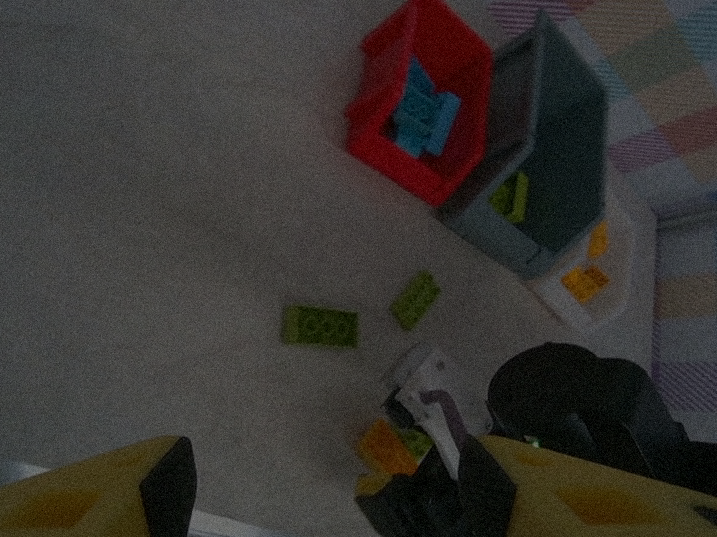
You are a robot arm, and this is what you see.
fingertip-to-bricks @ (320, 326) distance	295 mm
